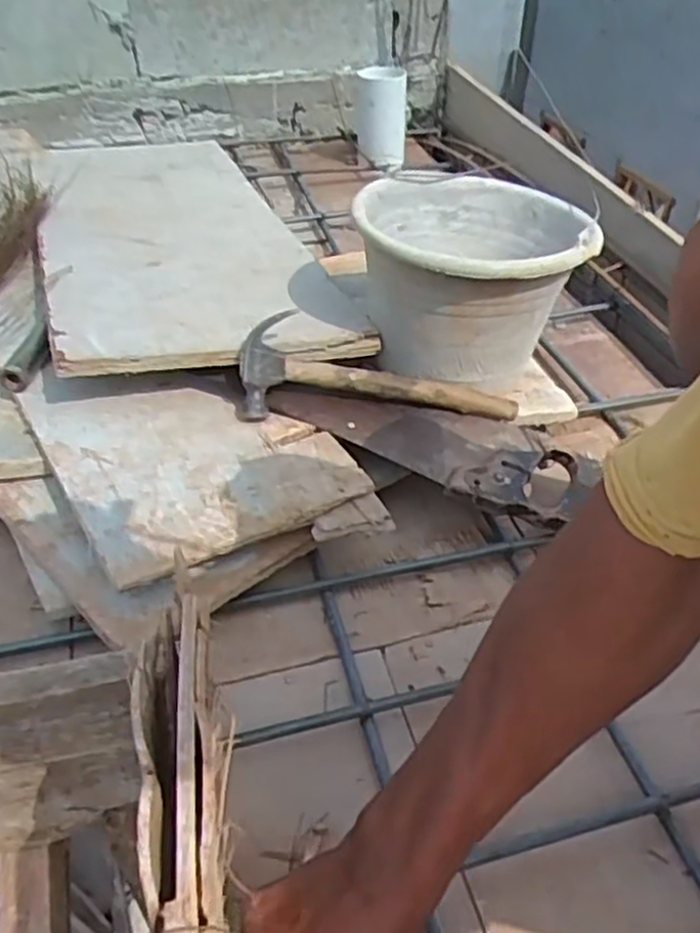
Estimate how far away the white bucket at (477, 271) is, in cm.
75.4
